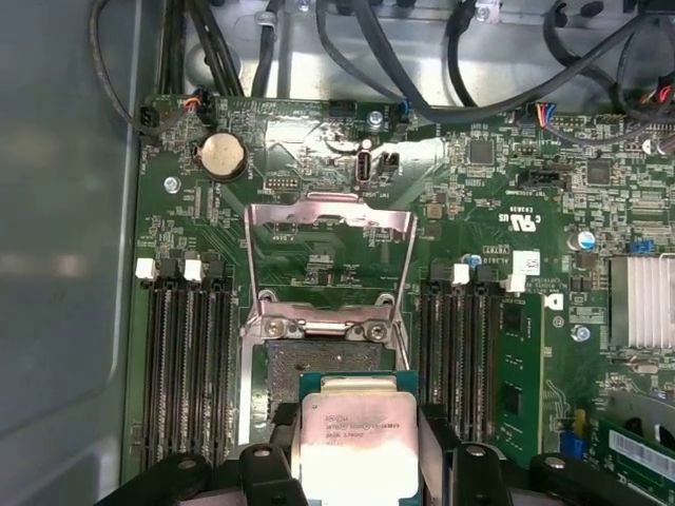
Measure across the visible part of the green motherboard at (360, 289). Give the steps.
Physical size ≈ 22.3 cm
Edges: (134, 289), (610, 289)
Apparent size = 610 - 134 = 476 px
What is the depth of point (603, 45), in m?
0.185
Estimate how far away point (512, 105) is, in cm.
19.4
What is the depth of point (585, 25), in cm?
22.3
